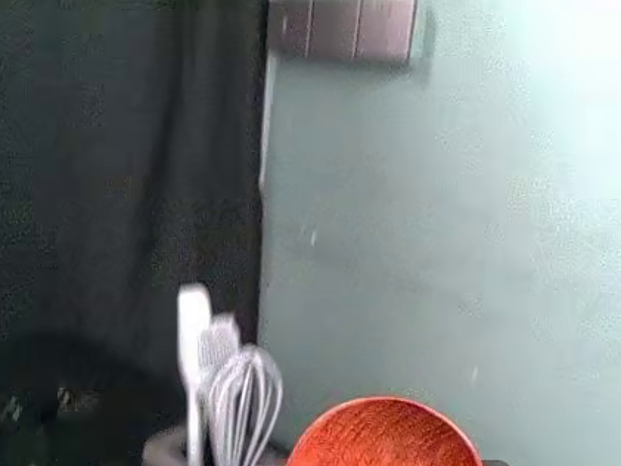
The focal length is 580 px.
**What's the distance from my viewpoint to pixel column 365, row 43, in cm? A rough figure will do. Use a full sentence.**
The camera is separated from pixel column 365, row 43 by 84 centimetres.

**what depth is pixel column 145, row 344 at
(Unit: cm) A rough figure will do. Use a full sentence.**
The distance between the lens and pixel column 145, row 344 is 102 centimetres.

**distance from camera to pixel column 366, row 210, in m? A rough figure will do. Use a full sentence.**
Pixel column 366, row 210 has a depth from the camera of 0.92 metres.

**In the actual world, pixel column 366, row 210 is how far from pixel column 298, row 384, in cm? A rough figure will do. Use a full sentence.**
In the real scene, pixel column 366, row 210 and pixel column 298, row 384 are separated by 35 centimetres, point to point.

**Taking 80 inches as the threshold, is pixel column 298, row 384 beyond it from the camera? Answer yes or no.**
no

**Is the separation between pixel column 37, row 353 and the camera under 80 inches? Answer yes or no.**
yes

